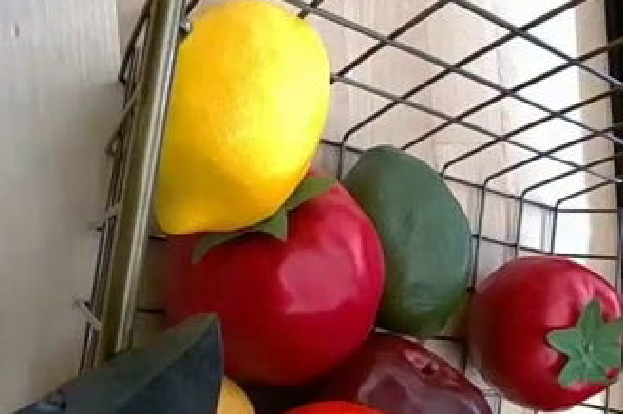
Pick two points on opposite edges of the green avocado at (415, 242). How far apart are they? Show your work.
Actual size ~ 7.7 cm
Endpoints: (392, 147), (438, 333)
Apparent size = sqrt((438 - 392)**2 + (333 - 147)**2) = 192 px
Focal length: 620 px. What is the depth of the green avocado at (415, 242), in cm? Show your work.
Depth = focal length * actual size / apparent size = 620 * 7.7 / 192 = 24.9 cm
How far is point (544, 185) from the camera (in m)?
0.339
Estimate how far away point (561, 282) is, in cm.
26.0
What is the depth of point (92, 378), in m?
0.078
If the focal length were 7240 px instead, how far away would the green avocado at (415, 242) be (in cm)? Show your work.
Depth = focal length * actual size / apparent size = 7240 * 7.7 / 192 = 290.4 cm
